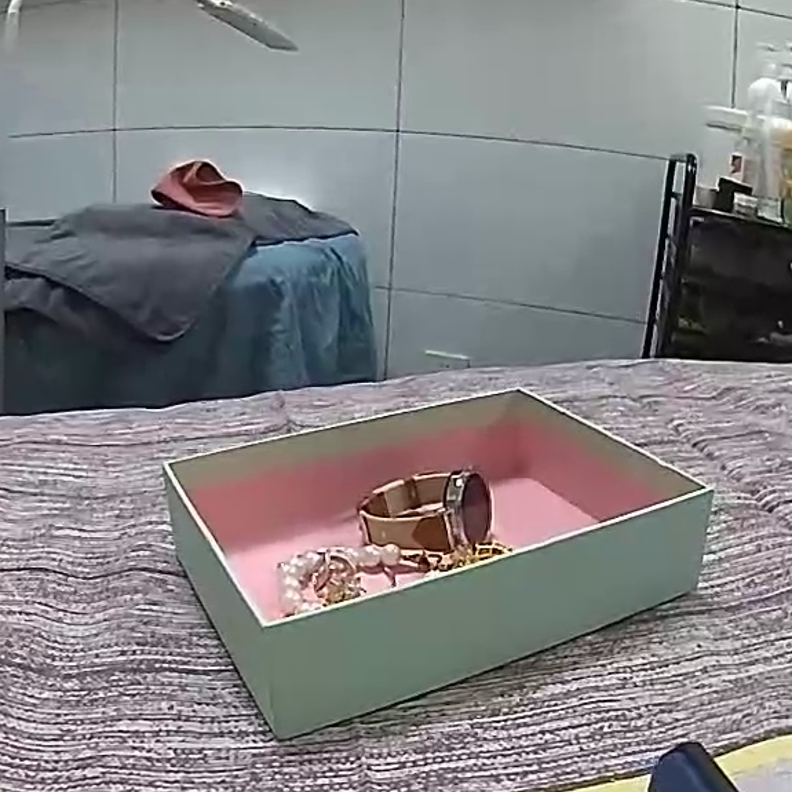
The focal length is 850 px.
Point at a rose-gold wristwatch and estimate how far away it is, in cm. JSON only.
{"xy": [462, 522], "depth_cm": 37.5}
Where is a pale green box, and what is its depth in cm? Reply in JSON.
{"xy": [324, 665], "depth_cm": 28.1}
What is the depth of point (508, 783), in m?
0.259
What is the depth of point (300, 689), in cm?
28.2
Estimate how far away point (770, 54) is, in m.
1.075
